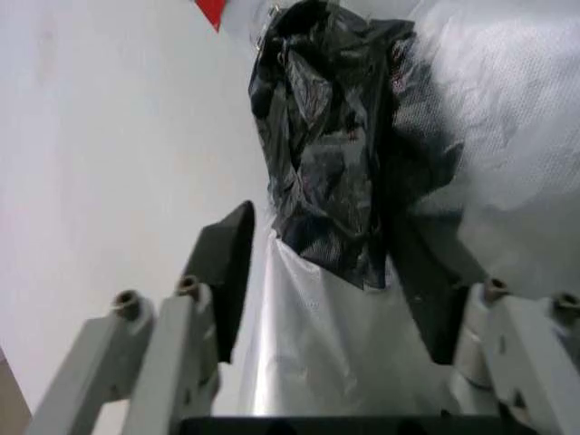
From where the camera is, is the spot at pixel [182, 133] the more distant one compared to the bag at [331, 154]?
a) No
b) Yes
b) Yes

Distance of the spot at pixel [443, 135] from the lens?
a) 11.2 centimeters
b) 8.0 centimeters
a) 11.2 centimeters

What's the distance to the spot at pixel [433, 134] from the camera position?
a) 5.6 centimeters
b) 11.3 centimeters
b) 11.3 centimeters

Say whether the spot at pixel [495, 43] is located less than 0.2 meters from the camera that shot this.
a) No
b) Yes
b) Yes

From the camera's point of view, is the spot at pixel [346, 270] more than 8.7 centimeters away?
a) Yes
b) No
a) Yes

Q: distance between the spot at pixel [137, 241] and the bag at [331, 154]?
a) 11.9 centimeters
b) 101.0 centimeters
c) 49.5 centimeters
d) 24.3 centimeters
d) 24.3 centimeters

